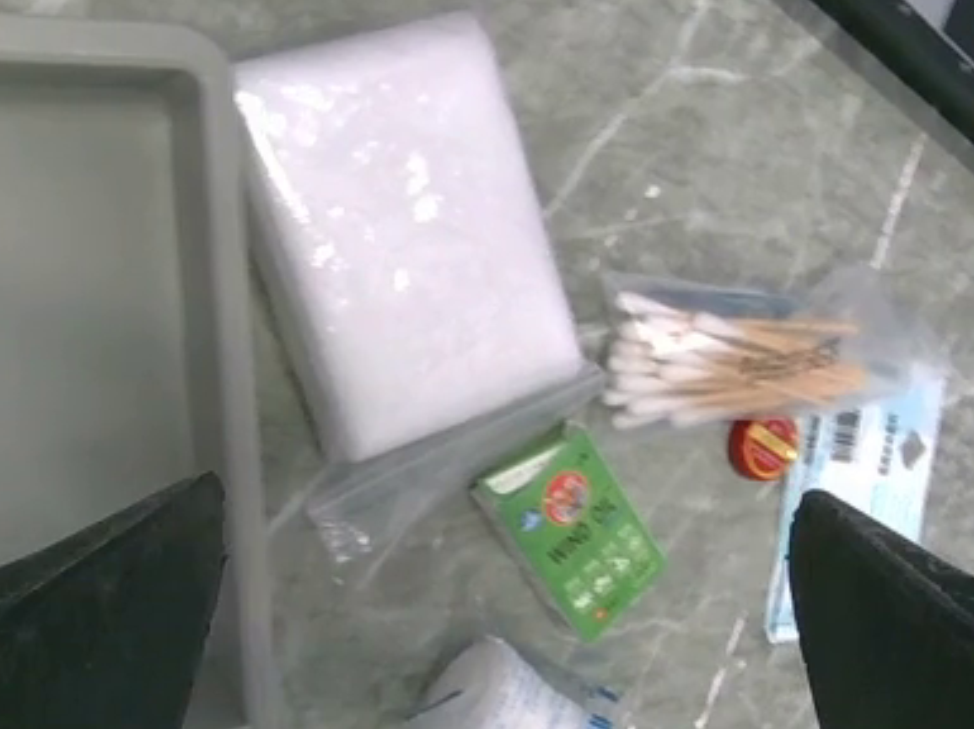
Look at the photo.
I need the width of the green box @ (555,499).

about 3.5 cm

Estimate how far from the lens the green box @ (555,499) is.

about 27.2 cm

